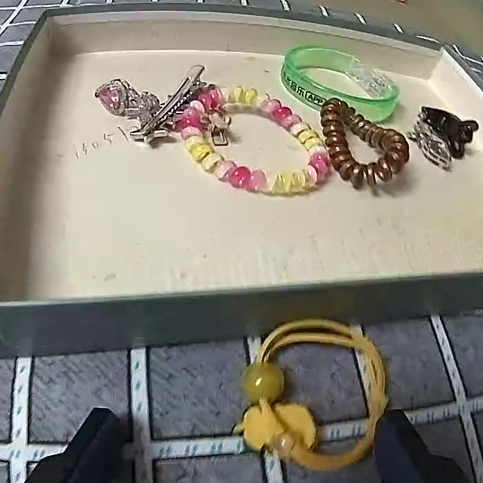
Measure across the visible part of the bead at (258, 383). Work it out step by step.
Actual size ≈ 1.4 cm
Endpoints: (240, 383), (284, 383)
Size in pixels = 284 − 240 = 44 px
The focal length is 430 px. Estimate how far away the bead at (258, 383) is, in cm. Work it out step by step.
Depth = focal length × actual size / size in pixels = 430 × 1.4 / 44 = 13.7 cm
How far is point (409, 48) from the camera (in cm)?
26.3
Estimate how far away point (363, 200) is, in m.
0.189
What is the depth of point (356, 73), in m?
0.253
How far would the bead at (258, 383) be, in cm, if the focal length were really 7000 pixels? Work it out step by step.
Depth = focal length × actual size / size in pixels = 7000 × 1.4 / 44 = 222.7 cm
